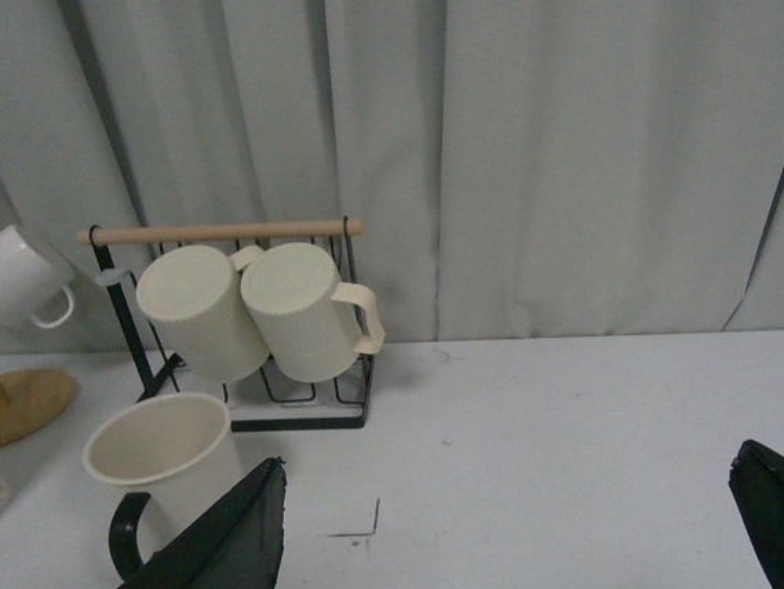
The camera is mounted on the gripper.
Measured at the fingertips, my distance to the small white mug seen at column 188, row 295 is 0.371 meters.
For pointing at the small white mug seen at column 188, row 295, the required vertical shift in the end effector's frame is down.
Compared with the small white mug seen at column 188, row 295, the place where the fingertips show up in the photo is lower.
